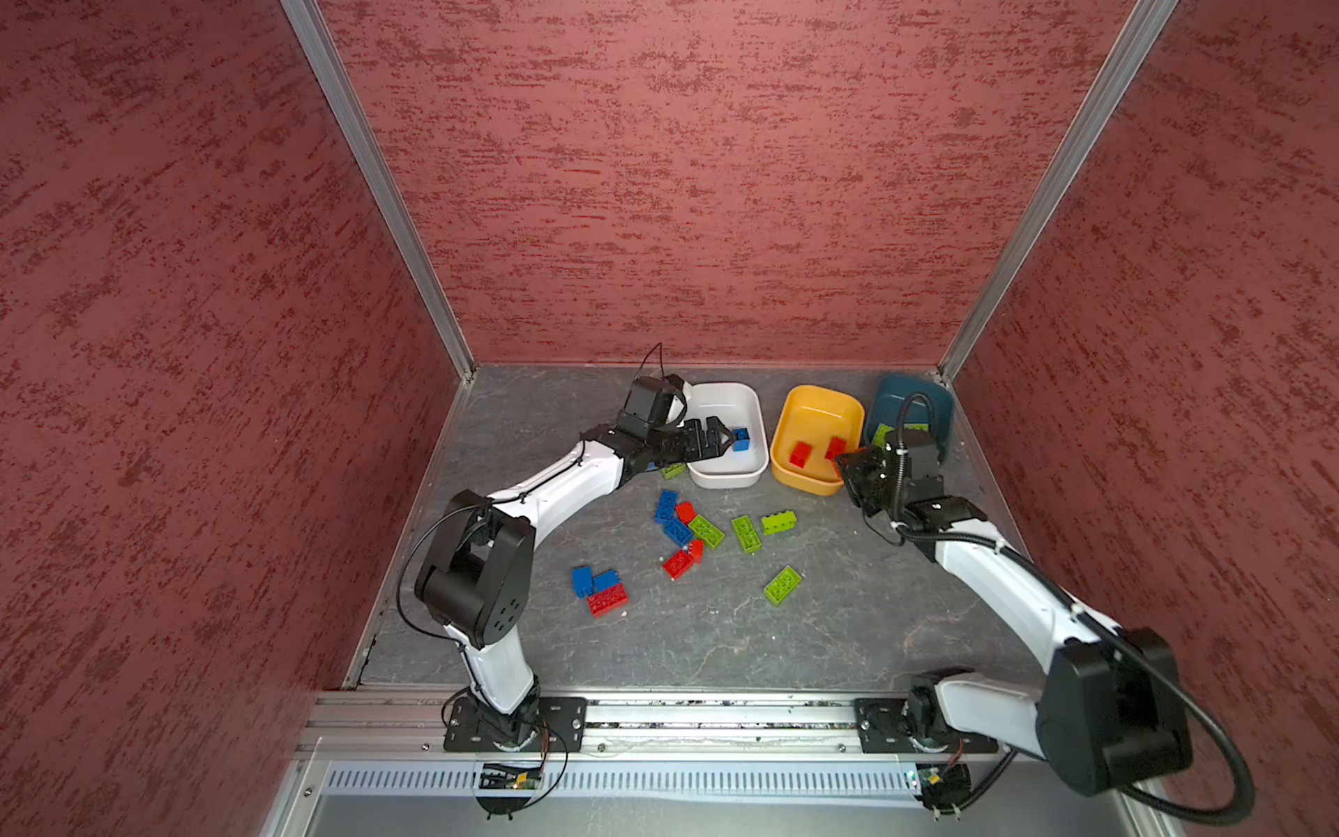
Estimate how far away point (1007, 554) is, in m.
0.538
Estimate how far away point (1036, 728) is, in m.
0.488
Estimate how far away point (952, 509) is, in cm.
61.9
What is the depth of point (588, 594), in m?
0.869
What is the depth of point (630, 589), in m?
0.891
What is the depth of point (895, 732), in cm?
74.5
